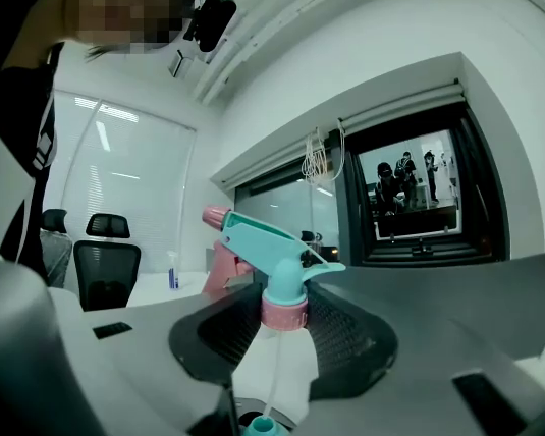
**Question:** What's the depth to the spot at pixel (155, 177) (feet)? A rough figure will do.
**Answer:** 4 feet

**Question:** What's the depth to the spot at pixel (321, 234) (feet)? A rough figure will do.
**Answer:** 4 feet

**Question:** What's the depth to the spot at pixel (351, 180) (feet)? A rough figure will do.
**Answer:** 3 feet

